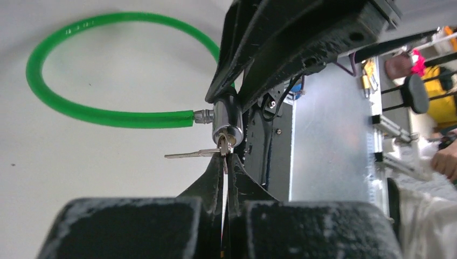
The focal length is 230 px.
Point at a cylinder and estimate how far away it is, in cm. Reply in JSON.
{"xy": [227, 121], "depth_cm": 15.8}
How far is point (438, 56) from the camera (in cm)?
303.5
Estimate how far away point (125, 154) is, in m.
0.29
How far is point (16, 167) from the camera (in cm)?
22.7
